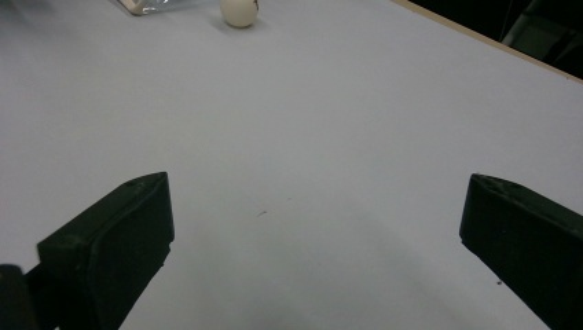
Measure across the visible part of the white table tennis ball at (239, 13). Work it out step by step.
Real size ≈ 3.3 cm
Endpoints: (223, 13), (256, 13)
Size in the image = 256 − 223 = 33 px
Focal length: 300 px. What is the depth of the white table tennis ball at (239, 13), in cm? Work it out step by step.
Depth = focal length × real size ÷ size in the image = 300 × 3.3 ÷ 33 = 30.0 cm
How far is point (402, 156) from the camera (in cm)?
21.9
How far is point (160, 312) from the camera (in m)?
0.131
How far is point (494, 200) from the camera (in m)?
0.077
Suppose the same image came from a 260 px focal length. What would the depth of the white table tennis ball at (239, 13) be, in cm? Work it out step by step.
Depth = focal length × real size ÷ size in the image = 260 × 3.3 ÷ 33 = 26.0 cm
